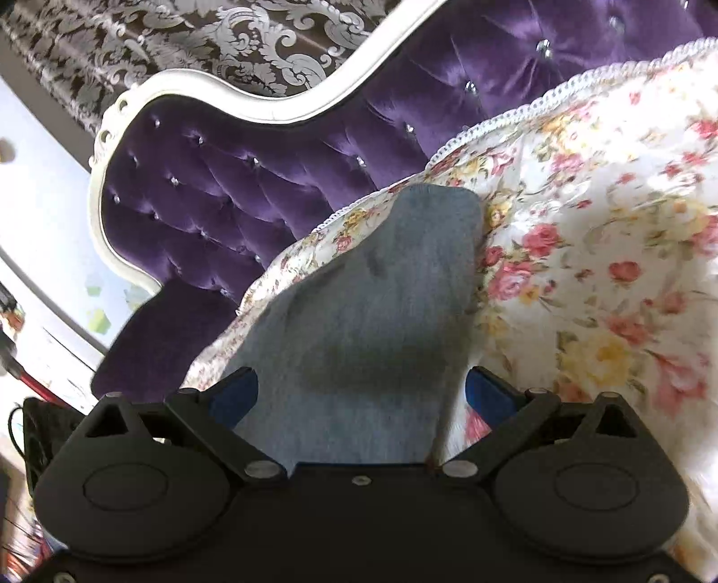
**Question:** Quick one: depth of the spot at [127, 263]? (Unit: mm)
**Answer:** 602 millimeters

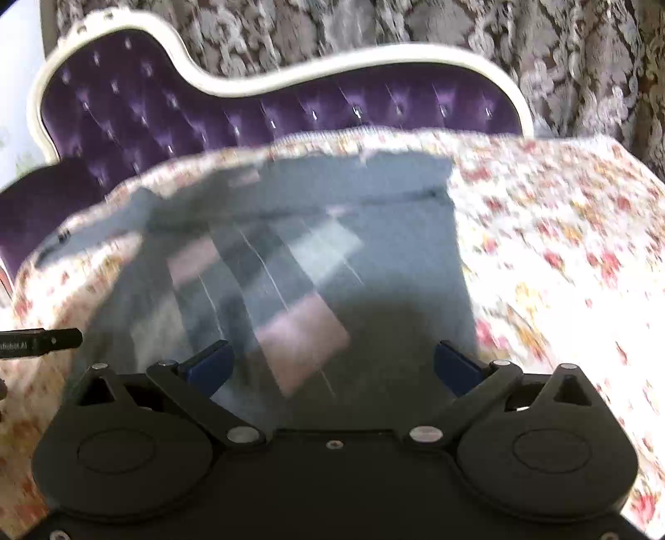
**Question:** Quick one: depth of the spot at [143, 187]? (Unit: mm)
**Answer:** 435 millimeters

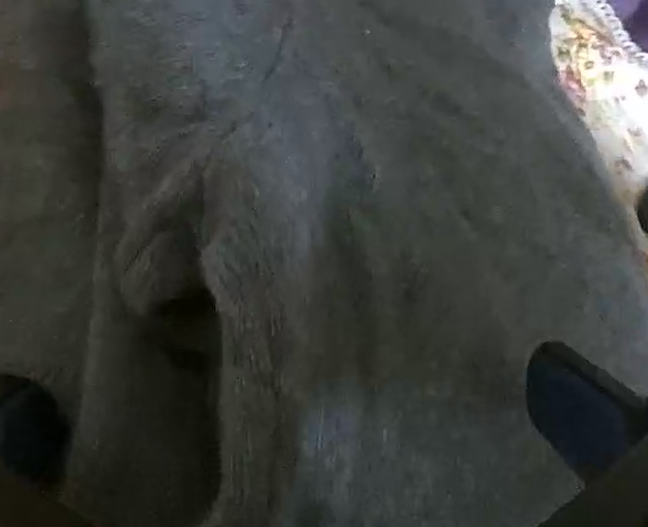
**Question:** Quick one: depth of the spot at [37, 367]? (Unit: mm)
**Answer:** 120 millimeters

